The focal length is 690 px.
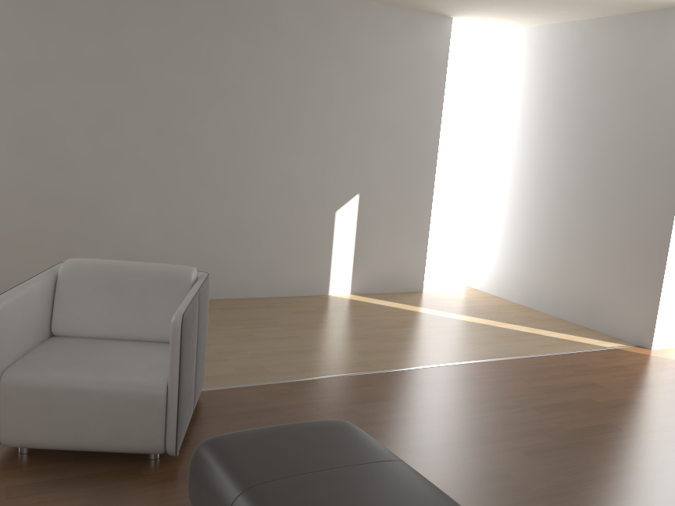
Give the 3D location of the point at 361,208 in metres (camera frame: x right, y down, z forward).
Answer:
(0.22, -0.40, 6.32)

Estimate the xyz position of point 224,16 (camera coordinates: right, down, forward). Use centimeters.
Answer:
(-87, -183, 542)

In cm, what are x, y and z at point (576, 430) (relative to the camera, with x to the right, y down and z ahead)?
(126, 94, 361)

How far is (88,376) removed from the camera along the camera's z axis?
2.77 metres

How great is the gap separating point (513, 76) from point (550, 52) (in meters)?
0.49

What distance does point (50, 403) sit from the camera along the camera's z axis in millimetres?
2747

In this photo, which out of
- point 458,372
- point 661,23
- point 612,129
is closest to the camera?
point 458,372

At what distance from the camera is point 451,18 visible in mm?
6406

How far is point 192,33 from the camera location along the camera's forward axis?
210 inches

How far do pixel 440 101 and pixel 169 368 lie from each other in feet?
14.8

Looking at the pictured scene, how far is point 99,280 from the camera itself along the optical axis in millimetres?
3318

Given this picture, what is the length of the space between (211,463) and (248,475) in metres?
0.18

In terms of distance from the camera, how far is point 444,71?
648 centimetres

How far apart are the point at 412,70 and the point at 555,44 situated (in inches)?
51.0

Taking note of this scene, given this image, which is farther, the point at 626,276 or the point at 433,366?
the point at 626,276

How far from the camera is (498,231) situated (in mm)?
6885

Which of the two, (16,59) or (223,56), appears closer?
(16,59)

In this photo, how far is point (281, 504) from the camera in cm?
198

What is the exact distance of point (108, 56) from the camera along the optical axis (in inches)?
200

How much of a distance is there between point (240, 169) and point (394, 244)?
170cm

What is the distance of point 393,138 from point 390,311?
1.60 m

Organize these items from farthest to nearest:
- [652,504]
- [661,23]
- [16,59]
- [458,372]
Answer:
[661,23], [16,59], [458,372], [652,504]

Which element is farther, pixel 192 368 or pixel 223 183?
pixel 223 183
